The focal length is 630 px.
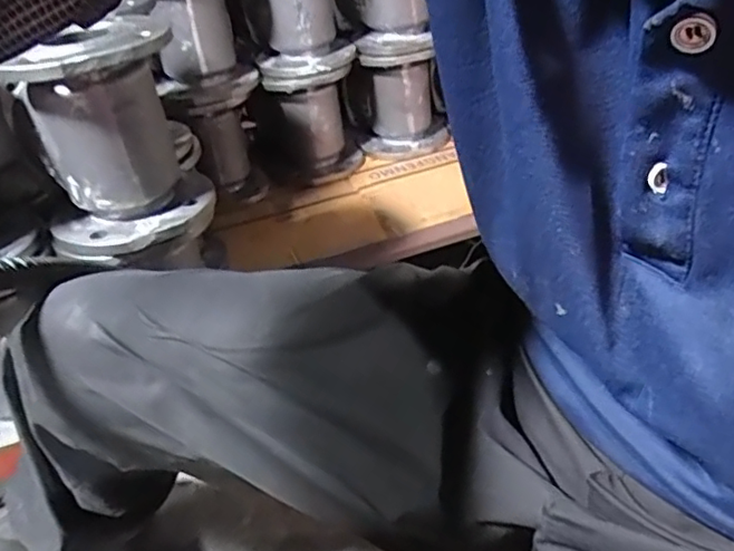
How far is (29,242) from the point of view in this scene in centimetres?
68.2

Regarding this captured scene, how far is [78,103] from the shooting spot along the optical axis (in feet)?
1.970

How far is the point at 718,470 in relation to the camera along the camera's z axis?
21.6 cm

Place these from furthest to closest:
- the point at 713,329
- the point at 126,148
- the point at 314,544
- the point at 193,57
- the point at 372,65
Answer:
1. the point at 372,65
2. the point at 193,57
3. the point at 314,544
4. the point at 126,148
5. the point at 713,329

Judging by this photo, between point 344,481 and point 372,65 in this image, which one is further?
point 372,65

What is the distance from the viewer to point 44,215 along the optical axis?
85.2 centimetres

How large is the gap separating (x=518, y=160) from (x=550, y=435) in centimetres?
18.1

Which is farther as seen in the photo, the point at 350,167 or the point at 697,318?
the point at 350,167

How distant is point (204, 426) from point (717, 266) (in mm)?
310

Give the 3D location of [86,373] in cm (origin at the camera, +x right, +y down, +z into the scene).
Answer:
(-17.4, 6.0, 39.3)

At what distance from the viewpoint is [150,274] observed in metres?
0.428

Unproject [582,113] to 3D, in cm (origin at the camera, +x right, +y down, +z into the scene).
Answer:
(7.3, -5.5, 21.5)

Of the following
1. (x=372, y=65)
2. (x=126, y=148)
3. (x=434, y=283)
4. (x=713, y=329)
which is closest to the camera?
(x=713, y=329)

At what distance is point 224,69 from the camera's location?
104.8 cm

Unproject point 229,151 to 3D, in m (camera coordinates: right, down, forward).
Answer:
(-0.243, -0.219, 1.120)

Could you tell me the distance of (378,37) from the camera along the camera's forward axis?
113.0 centimetres

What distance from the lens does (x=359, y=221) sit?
1063 millimetres

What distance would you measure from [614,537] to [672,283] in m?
0.142

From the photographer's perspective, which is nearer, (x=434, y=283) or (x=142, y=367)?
(x=142, y=367)

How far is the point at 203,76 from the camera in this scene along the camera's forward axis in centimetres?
102.3

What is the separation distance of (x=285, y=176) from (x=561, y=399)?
3.042 feet

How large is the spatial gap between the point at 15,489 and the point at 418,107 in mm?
896

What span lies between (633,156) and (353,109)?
3.705 feet
